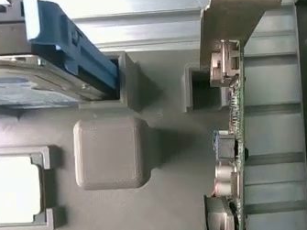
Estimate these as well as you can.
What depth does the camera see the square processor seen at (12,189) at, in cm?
About 28.4 centimeters.
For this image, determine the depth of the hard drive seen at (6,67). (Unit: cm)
About 15.7 centimeters.
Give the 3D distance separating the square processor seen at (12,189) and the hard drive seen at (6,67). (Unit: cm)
About 15.5 centimeters.
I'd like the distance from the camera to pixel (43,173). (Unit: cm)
About 28.8 centimeters.
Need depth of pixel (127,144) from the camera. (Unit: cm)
About 15.1 centimeters.
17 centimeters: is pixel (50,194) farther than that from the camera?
Yep.
